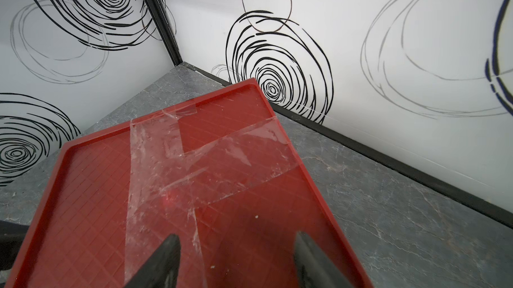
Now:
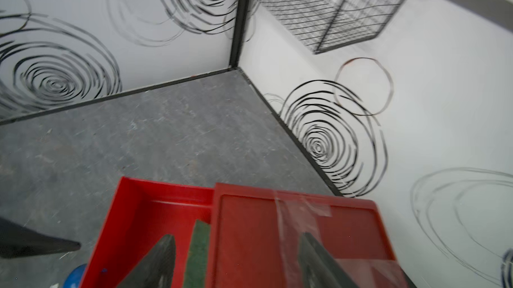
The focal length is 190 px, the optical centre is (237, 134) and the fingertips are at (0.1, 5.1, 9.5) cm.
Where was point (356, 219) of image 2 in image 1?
[231, 104]
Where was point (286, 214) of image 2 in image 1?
[142, 134]
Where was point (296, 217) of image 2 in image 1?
[154, 131]
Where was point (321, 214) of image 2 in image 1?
[184, 115]
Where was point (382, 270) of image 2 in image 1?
[255, 132]
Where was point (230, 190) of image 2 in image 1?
[79, 140]
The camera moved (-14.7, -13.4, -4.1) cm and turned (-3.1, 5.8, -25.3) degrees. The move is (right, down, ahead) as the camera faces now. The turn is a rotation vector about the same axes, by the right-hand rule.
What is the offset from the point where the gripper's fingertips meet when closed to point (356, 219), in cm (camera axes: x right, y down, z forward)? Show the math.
In image 1: (231, 104)
Lens distortion: small
With the camera's turn undone = (231, 104) rotated by (3.1, -5.8, 25.3) degrees = (228, 90)
Shift in y = 90 - 219 = -129 px
Pixels from centre = 90 - 134 = -44 px
Depth = (focal length × move down - pixels from centre × move ahead) / shift = (190 × (-13.4) - (-44) × (-4.1)) / (-129) = (-2546 - 180.4) / (-129) = -2726.4 / (-129) = 21.1 cm
Right of the camera ≈ 13.3 cm
Down from the camera ≈ 9.0 cm
From the fingertips = (right, down, depth) - fingertips = (13.3, 9.0, 21.1) - (0.1, 5.1, 9.5) = (13.2, 3.9, 11.6) cm
Between the fingers? no
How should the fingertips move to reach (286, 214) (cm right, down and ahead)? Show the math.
In image 1: (142, 134)
Lens distortion: small
With the camera's turn undone = (142, 134) rotated by (3.1, -5.8, 25.3) degrees = (129, 76)
Shift in x = 129 - 286 = -157 px
Pixels from centre = 129 - 237 = -108 px
Depth = (focal length × move right - pixels from centre × move ahead) / shift = (190 × (-14.7) - (-108) × (-4.1)) / (-157) = (-2793 - 442.8) / (-157) = -3235.8 / (-157) = 20.6 cm
Right of the camera ≈ 5.3 cm
Down from the camera ≈ 8.2 cm
From the fingertips = (right, down, depth) - fingertips = (5.3, 8.2, 20.6) - (0.1, 5.1, 9.5) = (5.2, 3.1, 11.1) cm
Between the fingers? no
